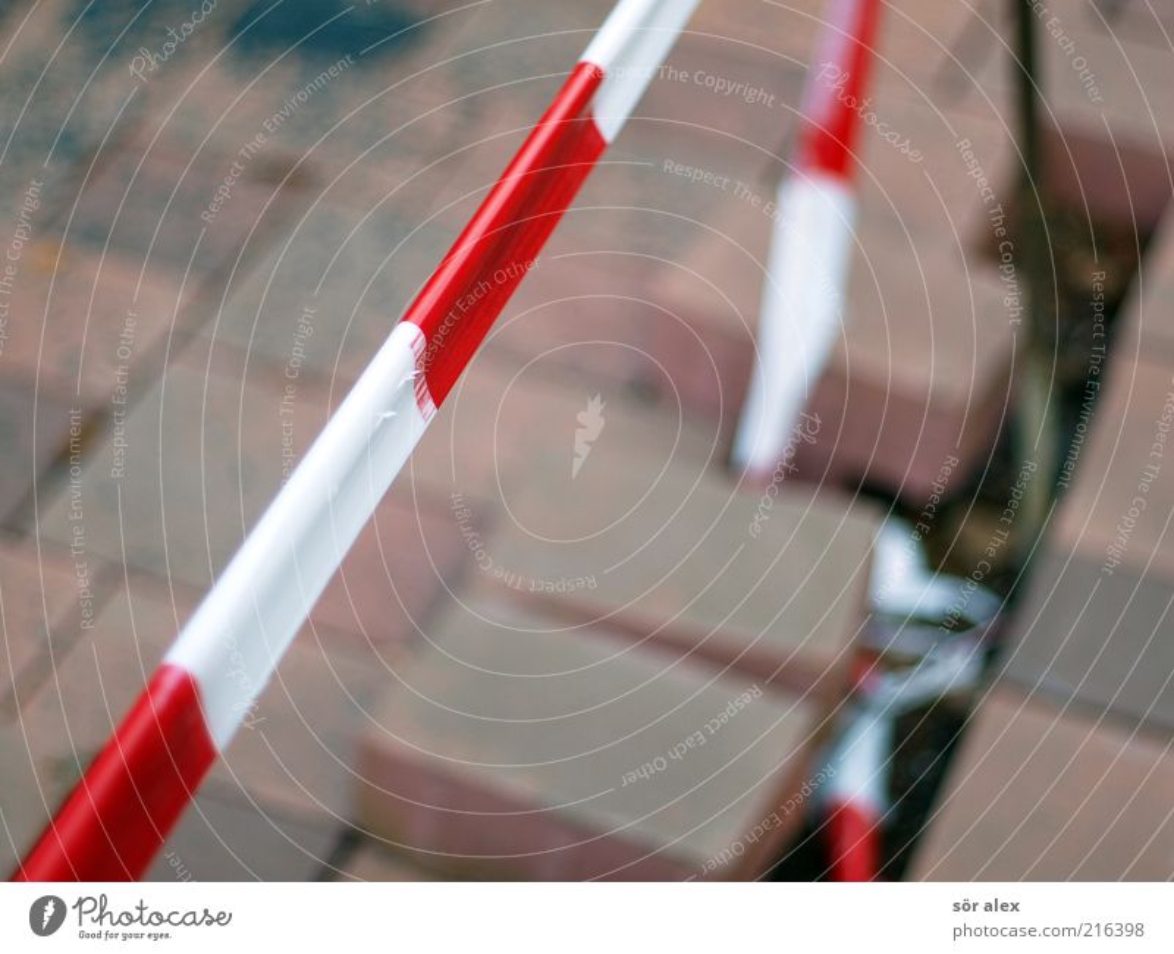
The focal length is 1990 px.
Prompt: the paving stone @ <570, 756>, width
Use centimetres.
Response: 9.4 cm

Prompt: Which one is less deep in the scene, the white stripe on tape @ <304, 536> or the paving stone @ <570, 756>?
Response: The white stripe on tape

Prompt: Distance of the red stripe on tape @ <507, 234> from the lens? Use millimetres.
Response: 603 mm

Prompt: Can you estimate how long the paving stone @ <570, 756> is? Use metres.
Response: 0.167 m

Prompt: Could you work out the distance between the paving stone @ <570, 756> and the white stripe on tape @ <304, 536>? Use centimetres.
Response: 21.9 cm

